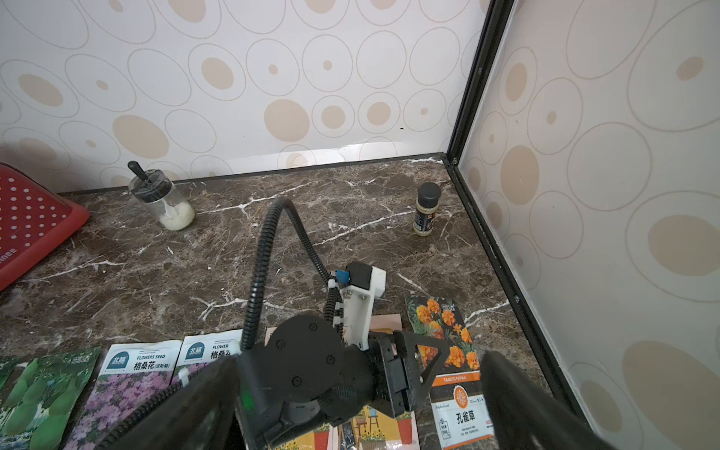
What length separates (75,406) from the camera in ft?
1.185

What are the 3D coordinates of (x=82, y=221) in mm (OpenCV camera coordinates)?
(-598, -4, 544)

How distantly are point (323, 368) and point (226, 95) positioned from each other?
57.3 centimetres

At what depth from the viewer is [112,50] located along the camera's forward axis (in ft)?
1.512

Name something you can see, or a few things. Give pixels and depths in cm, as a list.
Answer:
- marigold packet (440, 323): 41.3 cm

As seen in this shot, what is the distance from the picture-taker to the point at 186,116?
0.566m

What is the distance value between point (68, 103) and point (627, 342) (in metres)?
1.026

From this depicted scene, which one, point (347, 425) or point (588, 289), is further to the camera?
point (588, 289)

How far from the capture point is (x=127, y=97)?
523 millimetres

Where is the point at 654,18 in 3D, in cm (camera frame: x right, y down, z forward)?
(30.7, -19.8, 26.0)

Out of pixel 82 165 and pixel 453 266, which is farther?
pixel 82 165

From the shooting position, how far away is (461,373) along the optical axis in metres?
0.371

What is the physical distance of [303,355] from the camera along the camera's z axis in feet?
0.602

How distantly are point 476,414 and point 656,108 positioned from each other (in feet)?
1.301

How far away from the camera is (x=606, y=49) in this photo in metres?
0.307

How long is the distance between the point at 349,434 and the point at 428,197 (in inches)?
13.66

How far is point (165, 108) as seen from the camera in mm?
548

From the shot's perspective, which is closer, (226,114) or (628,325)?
(628,325)
